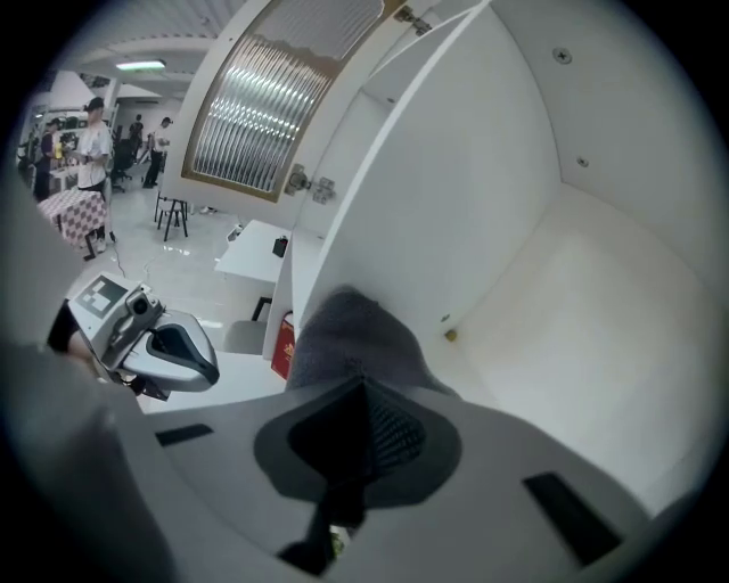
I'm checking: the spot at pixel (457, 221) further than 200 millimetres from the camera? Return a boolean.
false
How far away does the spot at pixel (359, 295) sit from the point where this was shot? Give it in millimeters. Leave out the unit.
133
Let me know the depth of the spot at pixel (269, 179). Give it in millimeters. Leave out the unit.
262
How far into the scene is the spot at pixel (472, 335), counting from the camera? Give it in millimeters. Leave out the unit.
245
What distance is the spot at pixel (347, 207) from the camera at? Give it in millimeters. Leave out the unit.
91
